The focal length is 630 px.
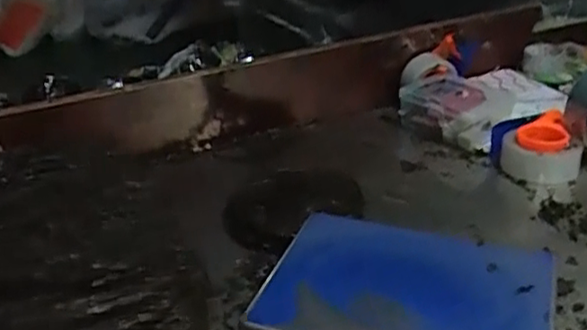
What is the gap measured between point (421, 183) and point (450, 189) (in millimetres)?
48

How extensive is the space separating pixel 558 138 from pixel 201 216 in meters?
0.601

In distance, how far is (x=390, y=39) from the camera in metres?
1.212

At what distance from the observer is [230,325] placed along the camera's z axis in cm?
74.8

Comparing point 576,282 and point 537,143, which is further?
point 537,143

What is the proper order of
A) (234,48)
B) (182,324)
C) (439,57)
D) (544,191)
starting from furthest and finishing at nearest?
(234,48), (439,57), (544,191), (182,324)

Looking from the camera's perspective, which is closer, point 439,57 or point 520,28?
point 439,57

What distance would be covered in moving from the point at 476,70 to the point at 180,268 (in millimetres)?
933

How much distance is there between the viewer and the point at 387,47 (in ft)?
3.929

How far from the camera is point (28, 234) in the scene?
52.2 cm

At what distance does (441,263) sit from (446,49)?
0.645 metres

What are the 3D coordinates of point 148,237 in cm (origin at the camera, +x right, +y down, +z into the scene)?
(-12.4, 6.2, 53.9)

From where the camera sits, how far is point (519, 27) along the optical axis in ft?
4.420

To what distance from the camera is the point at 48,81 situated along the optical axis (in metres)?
2.150

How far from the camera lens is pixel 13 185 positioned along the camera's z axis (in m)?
0.594

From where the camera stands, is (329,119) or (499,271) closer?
(499,271)

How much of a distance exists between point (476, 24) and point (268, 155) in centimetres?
48.5

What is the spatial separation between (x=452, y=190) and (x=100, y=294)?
26.51 inches

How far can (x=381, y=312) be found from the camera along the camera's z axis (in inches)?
23.00

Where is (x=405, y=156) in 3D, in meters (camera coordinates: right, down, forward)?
(0.193, -0.015, 1.082)

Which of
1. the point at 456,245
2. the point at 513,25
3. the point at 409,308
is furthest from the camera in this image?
the point at 513,25

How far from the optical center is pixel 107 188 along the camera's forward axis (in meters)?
0.592

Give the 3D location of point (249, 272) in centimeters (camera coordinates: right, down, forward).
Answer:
(-5.8, 14.3, 83.2)
